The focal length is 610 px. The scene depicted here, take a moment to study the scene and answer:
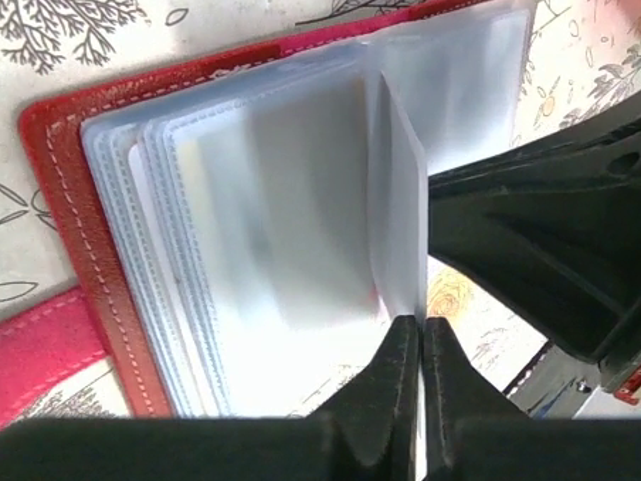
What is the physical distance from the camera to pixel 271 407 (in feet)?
0.672

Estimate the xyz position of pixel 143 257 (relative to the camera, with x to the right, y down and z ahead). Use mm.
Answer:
(-39, 4, 147)

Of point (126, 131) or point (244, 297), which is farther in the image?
point (244, 297)

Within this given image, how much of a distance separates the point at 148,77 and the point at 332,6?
2.10 inches

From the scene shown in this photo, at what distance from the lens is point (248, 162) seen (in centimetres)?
15.3

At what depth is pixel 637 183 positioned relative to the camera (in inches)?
5.37

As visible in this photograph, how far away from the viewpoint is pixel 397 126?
155mm

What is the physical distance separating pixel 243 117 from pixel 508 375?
25.6 centimetres

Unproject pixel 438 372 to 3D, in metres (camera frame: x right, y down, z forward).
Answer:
(0.020, 0.022, 0.100)

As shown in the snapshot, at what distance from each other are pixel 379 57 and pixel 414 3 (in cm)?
2.9

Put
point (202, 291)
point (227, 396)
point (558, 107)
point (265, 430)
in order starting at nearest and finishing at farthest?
point (265, 430), point (202, 291), point (227, 396), point (558, 107)

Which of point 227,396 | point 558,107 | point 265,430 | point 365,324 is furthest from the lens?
point 558,107

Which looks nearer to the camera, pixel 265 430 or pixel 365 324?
pixel 265 430

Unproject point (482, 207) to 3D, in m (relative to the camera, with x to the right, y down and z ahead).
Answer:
(0.047, -0.009, 0.171)

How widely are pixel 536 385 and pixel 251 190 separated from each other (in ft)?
0.948

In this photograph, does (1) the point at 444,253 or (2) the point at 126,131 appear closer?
(2) the point at 126,131

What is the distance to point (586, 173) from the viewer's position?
0.479 ft

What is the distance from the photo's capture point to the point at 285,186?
6.47 inches

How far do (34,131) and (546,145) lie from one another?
125 mm

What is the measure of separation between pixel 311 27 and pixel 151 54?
43 mm

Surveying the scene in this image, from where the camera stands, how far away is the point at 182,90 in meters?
0.141

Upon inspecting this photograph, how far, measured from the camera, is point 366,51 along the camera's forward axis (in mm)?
162

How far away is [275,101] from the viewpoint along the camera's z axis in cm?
14.9
